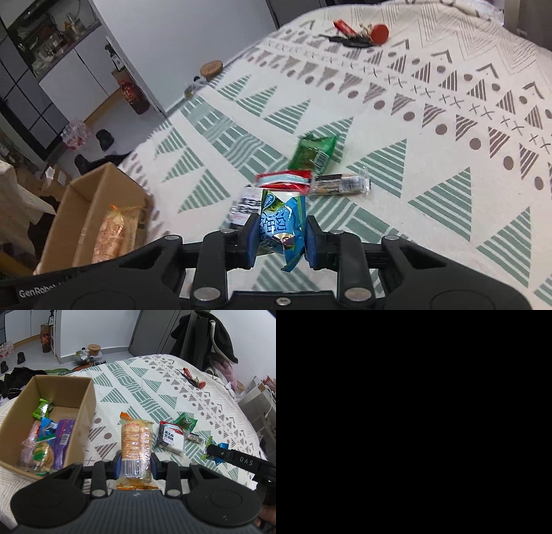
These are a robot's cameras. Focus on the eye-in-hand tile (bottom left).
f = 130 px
Between the spot at 196,416 and the spot at 68,451, the more distant from the lens is the spot at 196,416.
The bed at 138,382 has a depth from the camera of 42.1 centimetres.
Relative to the camera, the spot at 59,454 sits at a depth of 19.2 centimetres.
Of the spot at 143,441 and the spot at 103,521, the one farther from the camera is the spot at 143,441.
From the bed at 138,382 to the spot at 143,441 it is 31.8 centimetres.
From the spot at 103,521 to the spot at 103,483 it is 2.9 centimetres.
In terms of distance to the camera, between the spot at 134,459 and the spot at 103,483 the larger belongs to the spot at 134,459.
